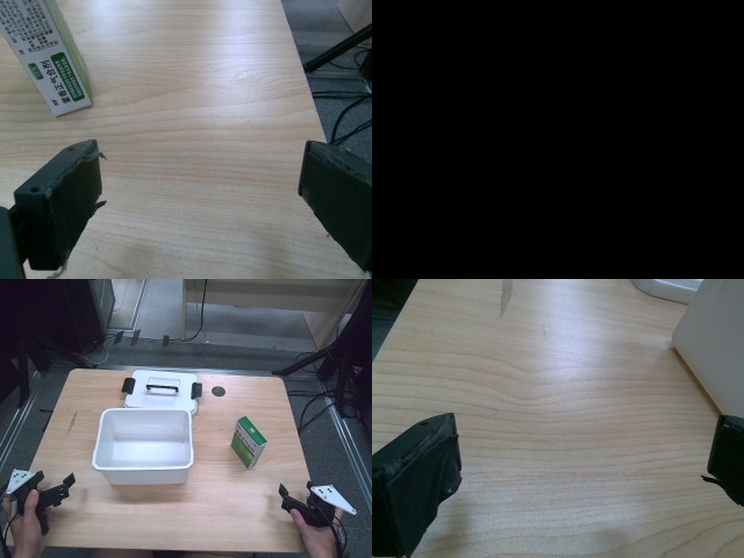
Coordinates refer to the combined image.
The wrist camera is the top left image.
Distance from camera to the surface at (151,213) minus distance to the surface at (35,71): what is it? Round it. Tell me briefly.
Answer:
Approximately -1 inch.
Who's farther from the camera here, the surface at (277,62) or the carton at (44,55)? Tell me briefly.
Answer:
The surface at (277,62), I'd say.
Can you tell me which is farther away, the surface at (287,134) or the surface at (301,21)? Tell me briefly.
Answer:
It would be the surface at (301,21).
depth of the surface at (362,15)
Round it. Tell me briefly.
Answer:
58 inches from the camera.
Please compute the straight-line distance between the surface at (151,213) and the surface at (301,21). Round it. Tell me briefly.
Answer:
Roughly 75 inches in a straight line.
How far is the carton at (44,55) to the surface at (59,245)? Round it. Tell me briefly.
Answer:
Looks like 5 inches.
